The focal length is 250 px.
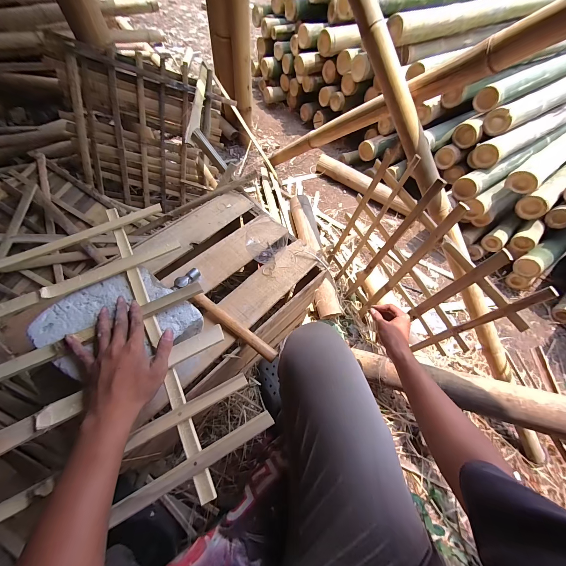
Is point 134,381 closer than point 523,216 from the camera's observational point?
Yes

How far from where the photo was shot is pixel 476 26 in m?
1.139

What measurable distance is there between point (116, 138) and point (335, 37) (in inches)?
41.20

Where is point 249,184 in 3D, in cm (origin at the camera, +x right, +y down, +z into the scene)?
(-16.2, -47.6, 120.7)

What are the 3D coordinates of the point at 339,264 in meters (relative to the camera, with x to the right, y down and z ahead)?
(0.225, -0.075, 1.000)

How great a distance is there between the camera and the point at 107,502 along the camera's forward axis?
268mm

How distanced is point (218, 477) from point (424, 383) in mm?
551

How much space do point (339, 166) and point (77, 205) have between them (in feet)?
3.643

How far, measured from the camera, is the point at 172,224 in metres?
0.652

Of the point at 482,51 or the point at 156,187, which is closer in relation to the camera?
the point at 482,51

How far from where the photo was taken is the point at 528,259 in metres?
0.963

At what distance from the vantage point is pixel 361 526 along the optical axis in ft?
1.072

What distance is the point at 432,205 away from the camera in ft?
1.994

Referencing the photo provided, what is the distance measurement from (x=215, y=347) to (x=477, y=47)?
2.398 feet

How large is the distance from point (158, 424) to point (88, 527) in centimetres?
11.5

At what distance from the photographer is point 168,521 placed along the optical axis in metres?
0.581

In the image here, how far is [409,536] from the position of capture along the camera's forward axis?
0.343 meters

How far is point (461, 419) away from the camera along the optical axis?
0.403 meters

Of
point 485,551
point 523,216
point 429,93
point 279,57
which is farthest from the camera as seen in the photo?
point 279,57

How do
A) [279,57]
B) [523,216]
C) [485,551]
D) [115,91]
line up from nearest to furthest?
[485,551]
[115,91]
[523,216]
[279,57]

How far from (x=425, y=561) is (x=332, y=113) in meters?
1.653

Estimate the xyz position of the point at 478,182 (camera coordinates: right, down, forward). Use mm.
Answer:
(705, -362, 901)

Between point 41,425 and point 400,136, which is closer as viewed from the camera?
point 41,425
